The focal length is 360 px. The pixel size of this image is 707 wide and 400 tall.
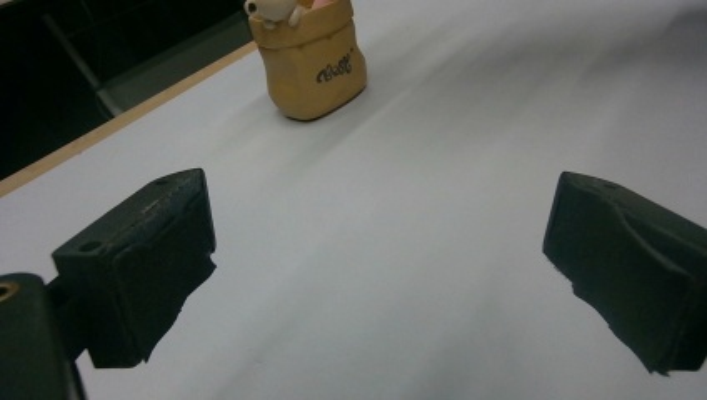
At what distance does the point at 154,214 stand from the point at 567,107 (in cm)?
25.1

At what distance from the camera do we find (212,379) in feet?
0.51

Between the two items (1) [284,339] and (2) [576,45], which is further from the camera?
(2) [576,45]

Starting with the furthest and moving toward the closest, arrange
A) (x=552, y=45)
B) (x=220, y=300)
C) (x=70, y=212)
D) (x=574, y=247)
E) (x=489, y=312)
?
1. (x=552, y=45)
2. (x=70, y=212)
3. (x=220, y=300)
4. (x=489, y=312)
5. (x=574, y=247)

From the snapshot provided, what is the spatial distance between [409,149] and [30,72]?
5.119ft

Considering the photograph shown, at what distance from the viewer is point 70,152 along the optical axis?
14.49 inches

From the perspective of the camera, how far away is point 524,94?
257 millimetres

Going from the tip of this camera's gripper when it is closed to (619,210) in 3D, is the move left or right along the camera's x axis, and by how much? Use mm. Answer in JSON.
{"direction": "right", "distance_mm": 42}

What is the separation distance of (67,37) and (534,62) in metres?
1.58

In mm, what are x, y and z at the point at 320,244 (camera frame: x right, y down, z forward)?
(-18, 24, 197)

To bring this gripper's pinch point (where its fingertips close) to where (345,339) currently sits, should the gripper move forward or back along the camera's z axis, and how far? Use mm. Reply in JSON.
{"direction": "forward", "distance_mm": 44}

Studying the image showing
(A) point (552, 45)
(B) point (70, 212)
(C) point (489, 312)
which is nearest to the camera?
(C) point (489, 312)

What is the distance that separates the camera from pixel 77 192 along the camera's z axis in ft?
0.97

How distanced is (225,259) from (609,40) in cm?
32.8

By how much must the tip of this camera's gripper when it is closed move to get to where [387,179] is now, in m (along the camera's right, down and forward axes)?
(0.011, -0.015, 0.112)

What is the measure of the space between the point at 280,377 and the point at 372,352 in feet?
0.13

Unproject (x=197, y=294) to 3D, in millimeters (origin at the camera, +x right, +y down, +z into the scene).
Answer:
(-83, 50, 191)

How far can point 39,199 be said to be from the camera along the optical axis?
302 millimetres

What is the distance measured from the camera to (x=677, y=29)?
0.27m

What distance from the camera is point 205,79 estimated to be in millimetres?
443

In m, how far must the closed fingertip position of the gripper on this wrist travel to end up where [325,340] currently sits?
0.08

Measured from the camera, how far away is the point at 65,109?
132.4cm

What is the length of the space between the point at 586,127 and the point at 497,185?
0.240 ft

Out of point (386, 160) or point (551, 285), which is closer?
point (551, 285)

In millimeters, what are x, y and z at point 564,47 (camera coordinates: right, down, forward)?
(171, -124, 291)

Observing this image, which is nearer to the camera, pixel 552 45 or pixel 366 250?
pixel 366 250

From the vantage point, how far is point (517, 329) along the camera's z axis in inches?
5.60
